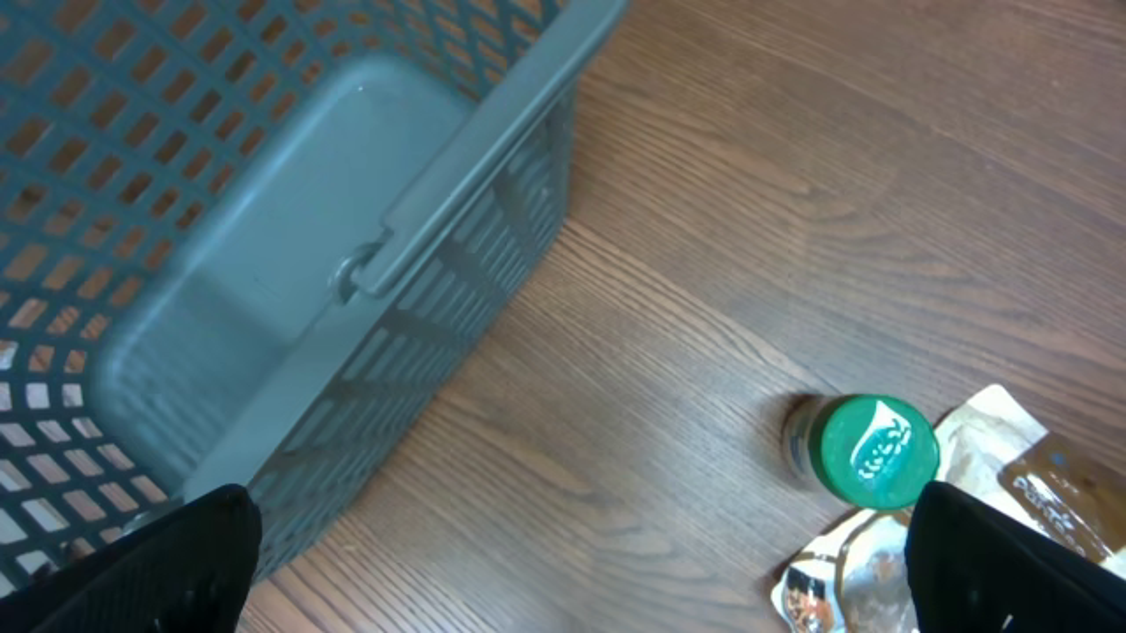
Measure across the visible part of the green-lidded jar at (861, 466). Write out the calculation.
Real span ≈ 6.1 cm
Edge pixels: (861, 396), (861, 505)
Span in pixels = 505 - 396 = 109 px
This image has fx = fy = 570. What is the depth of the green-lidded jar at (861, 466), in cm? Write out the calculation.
Depth = focal length × real span / span in pixels = 570 × 6.1 / 109 = 31.9 cm
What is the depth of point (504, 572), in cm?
41.3
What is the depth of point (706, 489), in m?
0.409
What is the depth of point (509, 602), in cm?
40.9
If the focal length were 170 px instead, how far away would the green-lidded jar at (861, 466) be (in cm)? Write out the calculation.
Depth = focal length × real span / span in pixels = 170 × 6.1 / 109 = 9.5 cm
